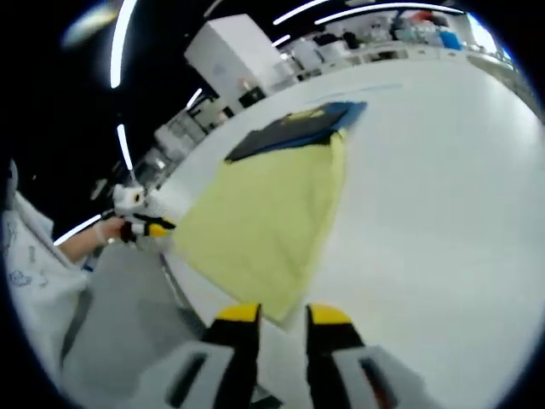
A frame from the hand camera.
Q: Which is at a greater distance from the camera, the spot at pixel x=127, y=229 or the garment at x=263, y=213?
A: The spot at pixel x=127, y=229.
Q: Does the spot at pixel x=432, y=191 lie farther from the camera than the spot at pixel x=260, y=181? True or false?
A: False.
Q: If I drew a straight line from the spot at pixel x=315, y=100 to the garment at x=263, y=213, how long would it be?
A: 444 millimeters.
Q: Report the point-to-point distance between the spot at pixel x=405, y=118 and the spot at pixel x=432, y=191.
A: 164 millimeters.
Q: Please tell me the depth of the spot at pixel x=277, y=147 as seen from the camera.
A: 330 millimeters.
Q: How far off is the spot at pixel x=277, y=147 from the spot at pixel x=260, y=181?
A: 94 millimeters.
